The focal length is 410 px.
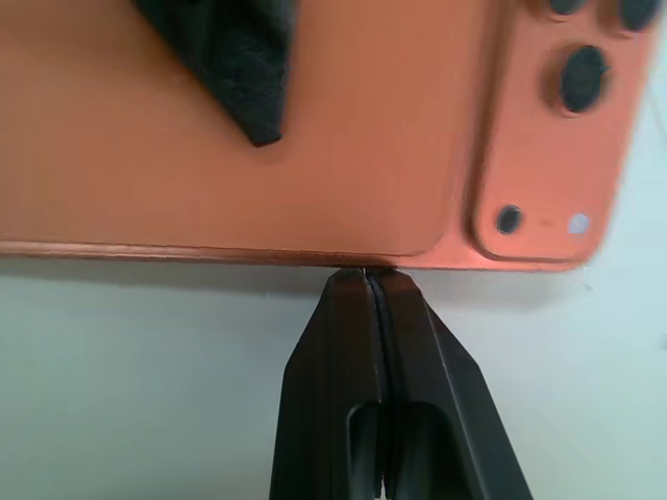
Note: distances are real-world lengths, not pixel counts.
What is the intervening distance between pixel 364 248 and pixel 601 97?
0.201 ft

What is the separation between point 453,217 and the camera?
0.091m

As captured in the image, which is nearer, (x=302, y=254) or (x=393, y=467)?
(x=393, y=467)

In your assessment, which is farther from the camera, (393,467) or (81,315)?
(81,315)

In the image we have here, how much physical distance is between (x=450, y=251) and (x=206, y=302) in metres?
0.055

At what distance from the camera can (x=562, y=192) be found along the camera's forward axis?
0.092 meters

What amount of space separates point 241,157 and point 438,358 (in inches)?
1.98

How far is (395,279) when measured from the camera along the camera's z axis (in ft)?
0.262

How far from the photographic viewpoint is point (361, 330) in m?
0.067

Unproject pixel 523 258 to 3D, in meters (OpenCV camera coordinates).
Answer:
(0.045, 0.002, 0.094)

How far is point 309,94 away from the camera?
0.254 ft

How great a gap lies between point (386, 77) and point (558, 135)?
0.041 meters

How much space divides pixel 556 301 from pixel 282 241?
88 millimetres

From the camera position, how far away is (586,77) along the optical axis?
0.086 metres

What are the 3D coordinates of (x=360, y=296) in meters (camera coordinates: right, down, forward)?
(0.006, 0.008, 0.073)

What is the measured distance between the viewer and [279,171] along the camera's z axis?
8.0 cm

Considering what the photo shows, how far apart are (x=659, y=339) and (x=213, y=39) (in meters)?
0.159

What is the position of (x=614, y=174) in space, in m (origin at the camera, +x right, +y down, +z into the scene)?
(0.066, -0.017, 0.094)

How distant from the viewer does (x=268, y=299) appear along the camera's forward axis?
0.311ft

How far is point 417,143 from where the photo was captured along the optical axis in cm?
8.5

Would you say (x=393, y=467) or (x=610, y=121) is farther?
(x=610, y=121)
